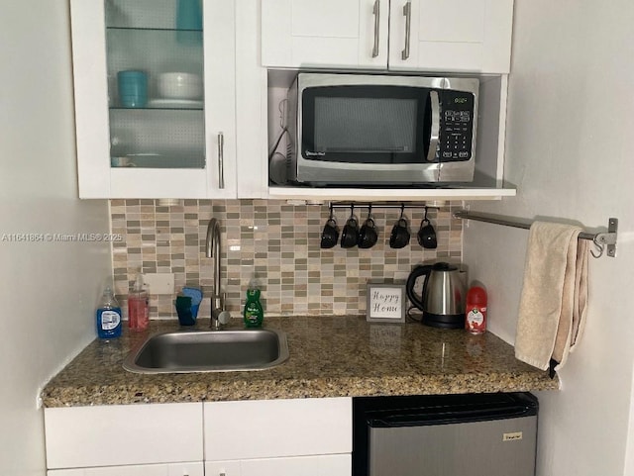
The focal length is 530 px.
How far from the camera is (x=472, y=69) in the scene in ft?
5.42

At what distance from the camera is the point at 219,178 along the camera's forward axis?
1.65 meters

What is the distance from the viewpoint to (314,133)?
1562 millimetres

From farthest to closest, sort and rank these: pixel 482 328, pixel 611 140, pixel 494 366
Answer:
pixel 482 328 > pixel 494 366 > pixel 611 140

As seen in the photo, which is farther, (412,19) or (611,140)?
(412,19)

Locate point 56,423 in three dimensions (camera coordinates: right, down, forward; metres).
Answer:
(-0.68, 0.49, 1.38)

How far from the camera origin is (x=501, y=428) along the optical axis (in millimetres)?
1481

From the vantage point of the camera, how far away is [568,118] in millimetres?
1402

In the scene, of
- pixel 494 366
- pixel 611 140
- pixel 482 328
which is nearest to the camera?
pixel 611 140

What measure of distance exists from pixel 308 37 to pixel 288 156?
1.31 feet

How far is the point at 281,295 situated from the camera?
202 centimetres

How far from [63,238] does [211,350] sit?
648mm

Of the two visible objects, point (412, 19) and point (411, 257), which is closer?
point (412, 19)

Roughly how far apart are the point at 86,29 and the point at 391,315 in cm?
140

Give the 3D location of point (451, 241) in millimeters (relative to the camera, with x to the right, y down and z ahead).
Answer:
(531, 16, 2078)

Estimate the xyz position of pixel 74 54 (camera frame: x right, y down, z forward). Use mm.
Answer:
(-727, -550, 1577)

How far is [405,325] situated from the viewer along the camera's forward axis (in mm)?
1962

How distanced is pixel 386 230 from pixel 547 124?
729mm

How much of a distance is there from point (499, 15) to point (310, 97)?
0.66 m

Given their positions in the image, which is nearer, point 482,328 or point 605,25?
point 605,25

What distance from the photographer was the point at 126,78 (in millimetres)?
1629

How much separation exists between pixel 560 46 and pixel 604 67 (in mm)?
221

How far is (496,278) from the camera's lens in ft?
5.91
